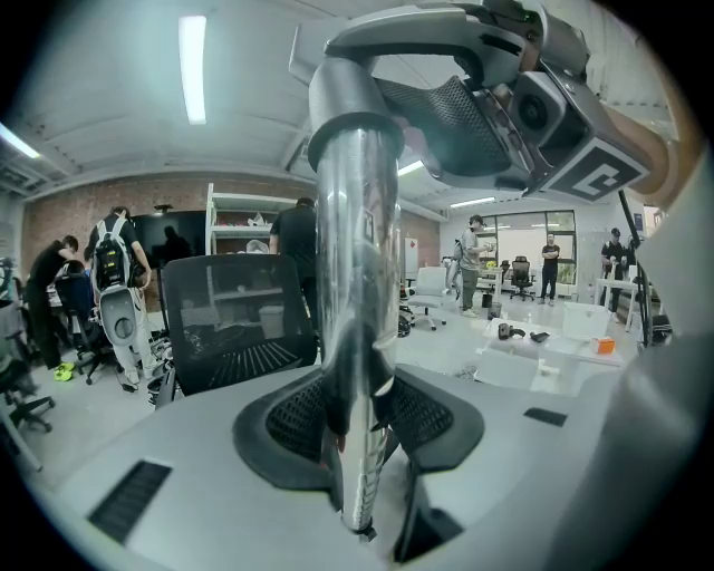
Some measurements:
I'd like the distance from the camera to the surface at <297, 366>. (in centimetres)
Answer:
63.6
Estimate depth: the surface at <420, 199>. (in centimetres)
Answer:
485.2
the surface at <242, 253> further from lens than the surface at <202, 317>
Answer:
Yes
